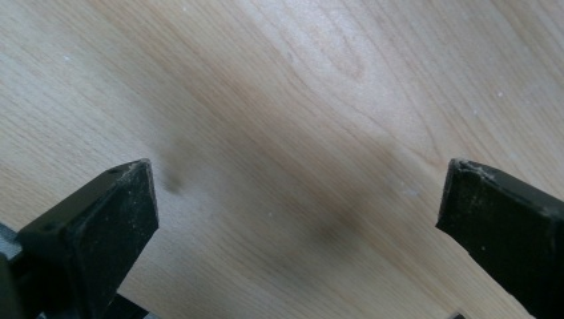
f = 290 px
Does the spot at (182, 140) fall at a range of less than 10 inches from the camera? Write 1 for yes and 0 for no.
1
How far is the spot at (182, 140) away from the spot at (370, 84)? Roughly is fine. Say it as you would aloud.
Three inches
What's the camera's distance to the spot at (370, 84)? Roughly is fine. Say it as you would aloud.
Four inches
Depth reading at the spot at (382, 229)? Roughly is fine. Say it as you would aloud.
Five inches
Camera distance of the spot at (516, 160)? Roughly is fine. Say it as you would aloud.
Four inches
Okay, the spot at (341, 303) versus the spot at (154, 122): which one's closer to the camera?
The spot at (154, 122)
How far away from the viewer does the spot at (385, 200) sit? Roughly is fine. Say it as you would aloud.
Four inches
